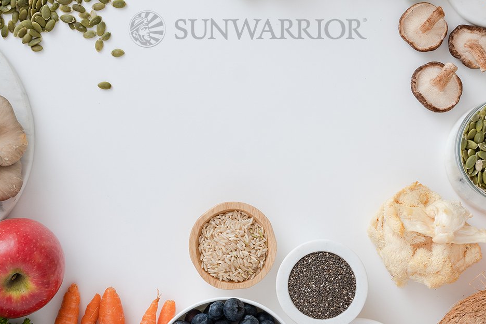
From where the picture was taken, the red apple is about 19.9 inches away.
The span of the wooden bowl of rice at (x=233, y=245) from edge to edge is 2.7 inches.
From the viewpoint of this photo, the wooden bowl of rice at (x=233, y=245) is 20.8 inches away.
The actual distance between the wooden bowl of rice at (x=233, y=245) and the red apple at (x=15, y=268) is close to 6.5 inches.
